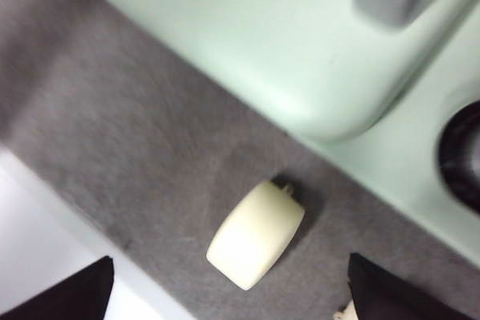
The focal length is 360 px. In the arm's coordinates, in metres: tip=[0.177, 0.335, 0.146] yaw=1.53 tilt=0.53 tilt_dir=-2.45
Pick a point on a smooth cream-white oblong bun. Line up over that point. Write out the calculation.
Smooth cream-white oblong bun: at (256, 233)
Where the gripper would land: (286, 235)
Offset right in the image ≈ -0.016 m
Offset up in the image ≈ 0.000 m
Image right, in the arm's axes = (cos(yaw), sin(yaw)) = (cos(1.53), sin(1.53)) = (0.041, 0.999)
Image up, in the arm's axes = (-sin(yaw), cos(yaw)) = (-0.999, 0.041)
Move = offset right * image right + offset up * image up = -0.016 * (0.041, 0.999) + 0.000 * (-0.999, 0.041) = (-0.001, -0.016) m
Goal = tip + move = (0.177, 0.335) + (-0.001, -0.016) = (0.176, 0.319) m
Distance to move = sqrt((-0.001)^2 + (-0.016)^2) = 0.016 m
Lined up before moving (within 0.02 m)? 0.016 < 0.02, so yes
